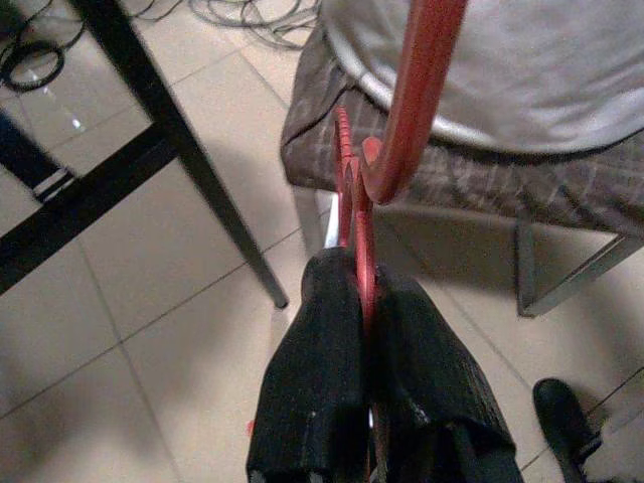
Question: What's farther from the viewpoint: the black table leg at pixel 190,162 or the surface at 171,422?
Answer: The surface at 171,422.

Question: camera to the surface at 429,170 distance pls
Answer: 394 mm.

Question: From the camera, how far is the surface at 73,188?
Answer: 329 mm.

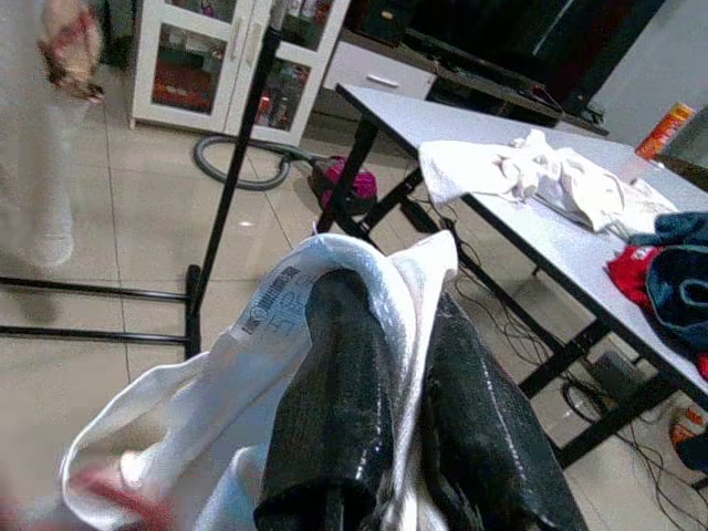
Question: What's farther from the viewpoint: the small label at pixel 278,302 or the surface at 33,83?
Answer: The surface at 33,83.

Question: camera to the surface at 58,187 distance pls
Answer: 771 mm.

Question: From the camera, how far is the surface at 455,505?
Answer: 56 mm.

